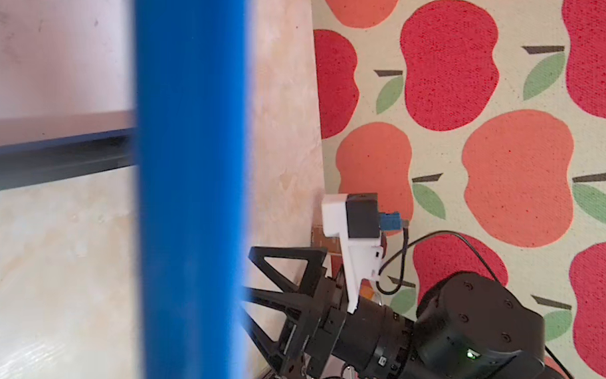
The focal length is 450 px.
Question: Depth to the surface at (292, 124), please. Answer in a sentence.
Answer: The distance from the camera to the surface at (292, 124) comes out to 0.699 metres.

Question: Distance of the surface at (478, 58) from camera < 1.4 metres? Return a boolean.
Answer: True

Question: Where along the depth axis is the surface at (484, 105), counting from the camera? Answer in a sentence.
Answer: The surface at (484, 105) is at a depth of 0.756 metres.

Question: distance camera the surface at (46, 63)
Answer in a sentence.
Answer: The camera sees the surface at (46, 63) at a depth of 0.292 metres.

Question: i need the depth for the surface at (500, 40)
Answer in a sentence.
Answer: The surface at (500, 40) lies at roughly 0.732 metres from the camera.

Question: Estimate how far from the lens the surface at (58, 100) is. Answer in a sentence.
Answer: The camera sees the surface at (58, 100) at a depth of 0.300 metres.

